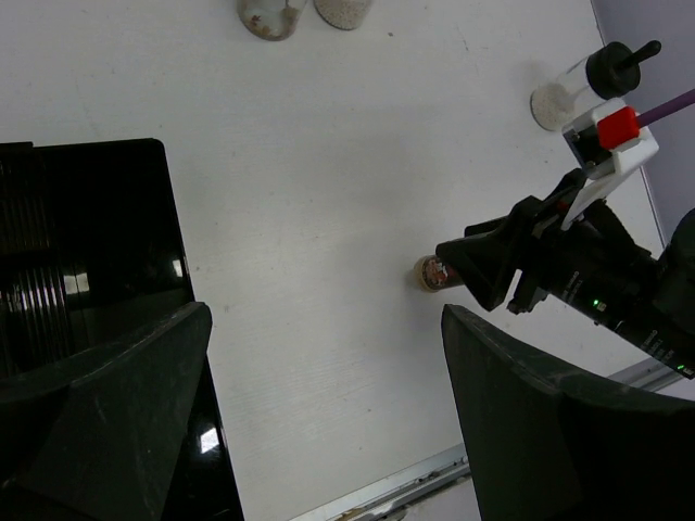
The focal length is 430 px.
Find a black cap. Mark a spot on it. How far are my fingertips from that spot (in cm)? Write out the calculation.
Where the fingertips would meet: pixel (324, 312), depth ≈ 14.9 cm
Black cap: pixel (611, 81), depth ≈ 48.6 cm
Ahead = object depth - fingertip depth = 48.6 - 14.9 = 33.7 cm
Right of the fingertips ≈ 31.9 cm
Down from the fingertips ≈ -22.7 cm
Distance = sqrt(ahead^2 + right^2 + down^2) = sqrt(33.7^2 + 31.9^2 + (-22.7)^2) = 51.7 cm
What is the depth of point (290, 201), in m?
0.434
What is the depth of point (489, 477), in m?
0.103
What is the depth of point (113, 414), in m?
0.089
